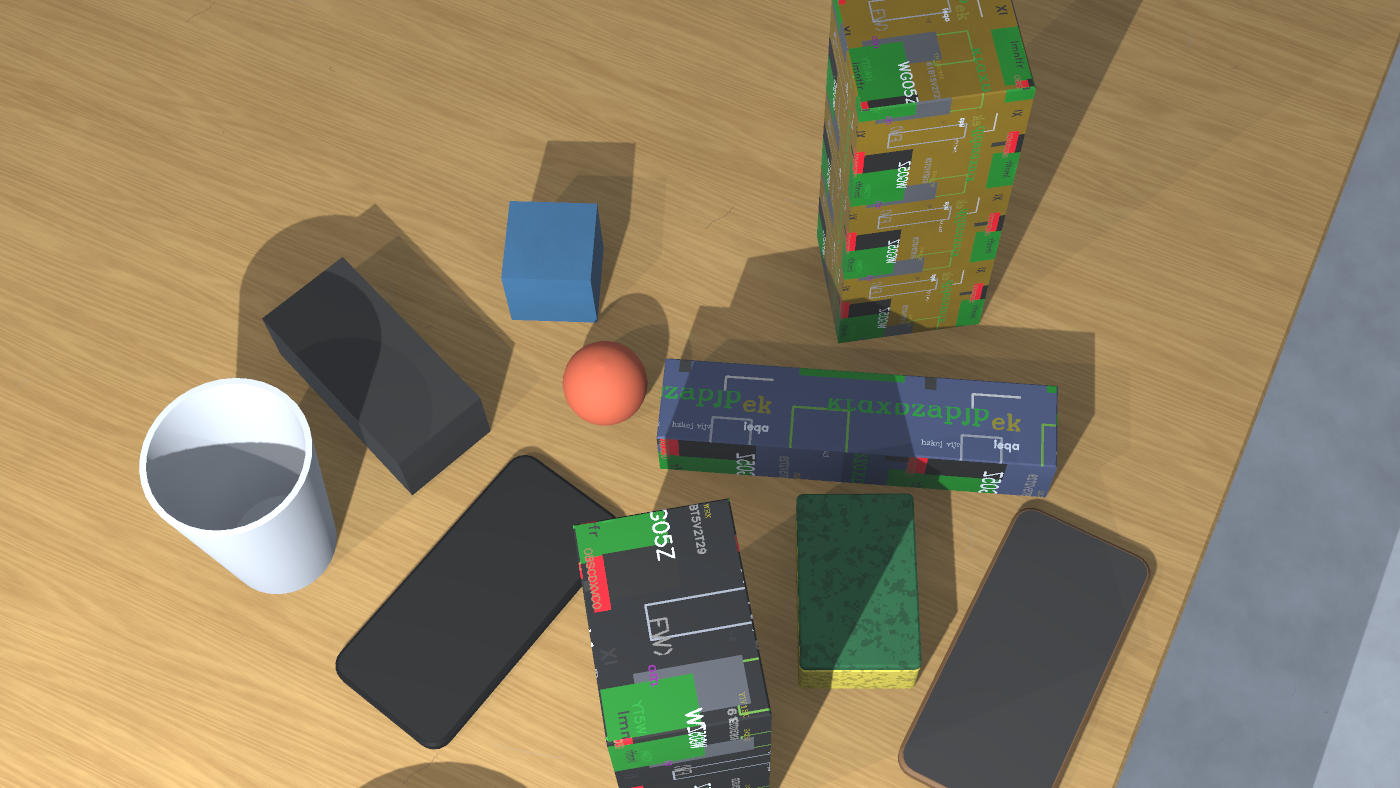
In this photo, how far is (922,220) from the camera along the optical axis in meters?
0.847

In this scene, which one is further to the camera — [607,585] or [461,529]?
[461,529]

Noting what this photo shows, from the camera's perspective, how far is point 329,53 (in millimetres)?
1039

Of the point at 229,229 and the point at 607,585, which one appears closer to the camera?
the point at 607,585

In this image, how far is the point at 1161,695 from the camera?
1637mm

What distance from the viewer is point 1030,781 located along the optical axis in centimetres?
84.1

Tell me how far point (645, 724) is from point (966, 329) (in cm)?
33.8

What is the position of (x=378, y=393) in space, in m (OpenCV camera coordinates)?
(-0.159, 0.000, 0.900)

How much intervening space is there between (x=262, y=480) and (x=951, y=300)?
357 mm

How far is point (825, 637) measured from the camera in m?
0.844

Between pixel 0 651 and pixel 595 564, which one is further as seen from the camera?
pixel 0 651

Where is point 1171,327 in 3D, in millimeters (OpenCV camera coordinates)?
(246, -35, 950)

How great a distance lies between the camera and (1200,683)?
1641 mm

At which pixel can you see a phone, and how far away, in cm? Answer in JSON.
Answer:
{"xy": [472, 604], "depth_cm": 88.5}

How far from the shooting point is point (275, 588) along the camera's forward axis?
0.888 meters

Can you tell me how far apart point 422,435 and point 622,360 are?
0.344 ft

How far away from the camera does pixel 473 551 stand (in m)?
0.897

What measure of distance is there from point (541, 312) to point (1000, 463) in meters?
0.252
